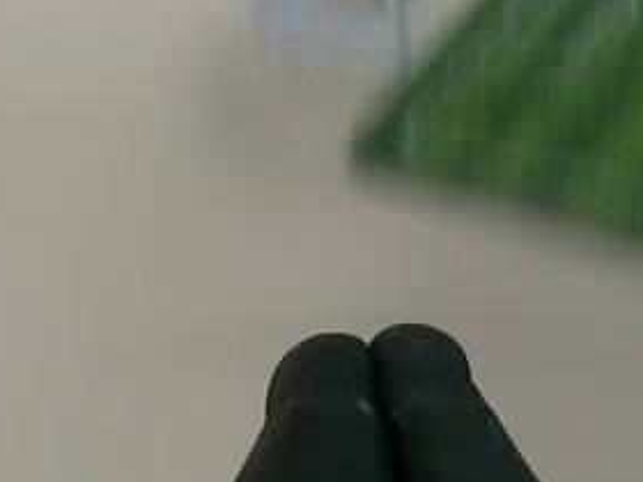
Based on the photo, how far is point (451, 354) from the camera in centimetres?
9.2

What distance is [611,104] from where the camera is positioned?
0.972ft

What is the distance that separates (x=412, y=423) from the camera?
0.077 metres

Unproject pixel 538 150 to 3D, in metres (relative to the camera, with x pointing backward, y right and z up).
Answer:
(-0.287, 0.067, 0.028)

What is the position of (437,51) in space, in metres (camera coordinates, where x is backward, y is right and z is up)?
(-0.335, 0.041, 0.068)

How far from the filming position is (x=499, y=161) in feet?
0.942

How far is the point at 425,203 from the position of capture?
0.919 feet

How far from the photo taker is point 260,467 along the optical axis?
0.071 m

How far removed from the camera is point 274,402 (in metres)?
0.086

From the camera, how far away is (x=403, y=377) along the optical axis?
0.085 metres

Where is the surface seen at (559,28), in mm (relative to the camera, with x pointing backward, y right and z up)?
(-333, 84, 75)

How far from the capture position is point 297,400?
0.267 ft
